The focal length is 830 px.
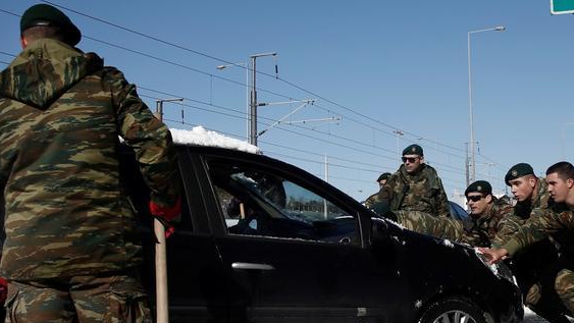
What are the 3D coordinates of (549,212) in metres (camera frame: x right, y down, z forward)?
(2.08, 0.41, 6.39)

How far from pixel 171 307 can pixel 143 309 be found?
1.15 metres

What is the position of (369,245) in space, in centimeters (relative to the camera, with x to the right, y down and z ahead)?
(51, 51, 503)

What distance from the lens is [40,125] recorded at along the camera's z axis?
307cm

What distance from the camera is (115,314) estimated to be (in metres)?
3.00

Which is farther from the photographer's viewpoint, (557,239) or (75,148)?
(557,239)

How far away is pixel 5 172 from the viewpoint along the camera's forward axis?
3.14 metres

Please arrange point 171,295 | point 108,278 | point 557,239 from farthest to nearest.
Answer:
point 557,239 > point 171,295 > point 108,278

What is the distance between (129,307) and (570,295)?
14.4 ft

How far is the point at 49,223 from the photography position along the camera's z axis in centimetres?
299

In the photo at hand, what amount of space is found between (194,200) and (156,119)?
59.5 inches

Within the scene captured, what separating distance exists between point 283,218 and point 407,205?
4.93 metres

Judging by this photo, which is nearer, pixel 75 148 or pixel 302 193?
pixel 75 148

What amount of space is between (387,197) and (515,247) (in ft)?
13.6

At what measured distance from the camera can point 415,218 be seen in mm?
8232

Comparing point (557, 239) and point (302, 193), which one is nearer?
point (302, 193)

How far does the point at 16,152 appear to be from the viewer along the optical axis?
3.09m

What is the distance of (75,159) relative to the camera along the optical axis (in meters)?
3.06

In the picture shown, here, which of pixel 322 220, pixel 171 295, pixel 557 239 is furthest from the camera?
pixel 557 239

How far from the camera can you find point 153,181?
317cm

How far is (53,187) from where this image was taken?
3.03m

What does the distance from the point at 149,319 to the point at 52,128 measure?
2.49 feet

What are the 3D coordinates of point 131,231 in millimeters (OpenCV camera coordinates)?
(-559, 258, 3141)
